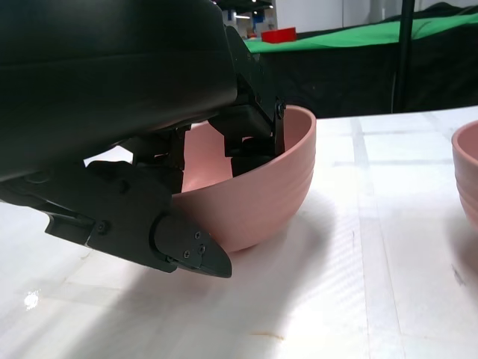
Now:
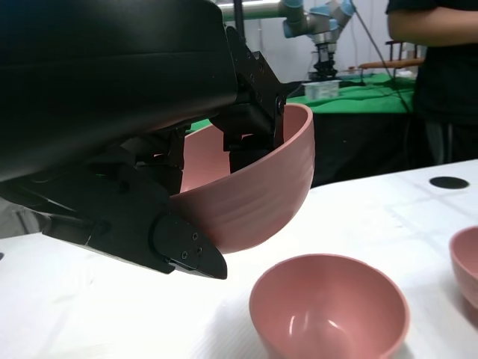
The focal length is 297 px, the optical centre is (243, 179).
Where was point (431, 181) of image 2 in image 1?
out of view
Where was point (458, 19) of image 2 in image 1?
out of view
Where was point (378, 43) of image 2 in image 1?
out of view
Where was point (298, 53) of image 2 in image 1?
out of view
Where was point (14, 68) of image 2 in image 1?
on the gripper
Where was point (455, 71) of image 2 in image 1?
out of view
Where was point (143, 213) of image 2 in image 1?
on the gripper
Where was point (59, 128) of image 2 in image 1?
on the gripper
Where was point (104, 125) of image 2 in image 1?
on the gripper
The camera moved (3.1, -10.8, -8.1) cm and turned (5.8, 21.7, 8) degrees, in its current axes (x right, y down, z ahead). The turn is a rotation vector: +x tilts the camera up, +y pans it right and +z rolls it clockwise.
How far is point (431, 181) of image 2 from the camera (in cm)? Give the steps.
Match in image 1: out of view, so can't triangulate
Depth ≈ 52.9 cm
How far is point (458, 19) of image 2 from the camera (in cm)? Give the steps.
Match in image 1: out of view, so can't triangulate
Depth ≈ 63.7 cm
